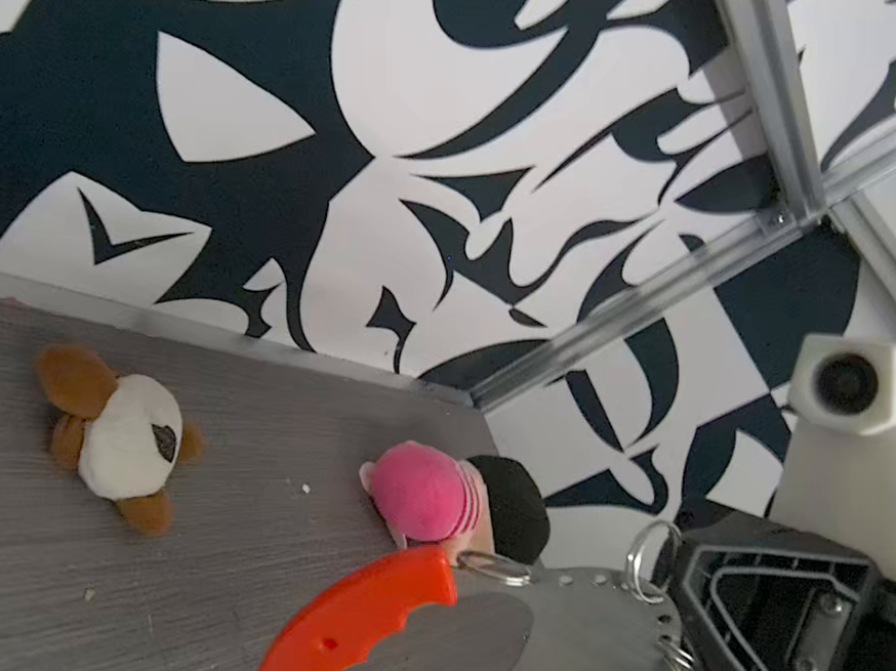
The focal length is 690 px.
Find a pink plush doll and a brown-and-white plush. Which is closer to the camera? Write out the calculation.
Pink plush doll: at (459, 503), depth ≈ 58.0 cm
Brown-and-white plush: at (124, 439), depth ≈ 38.1 cm
Comparison: 38.1 < 58.0
Closer: brown-and-white plush
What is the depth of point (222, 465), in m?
0.484
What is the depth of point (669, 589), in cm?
21.4
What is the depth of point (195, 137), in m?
0.409
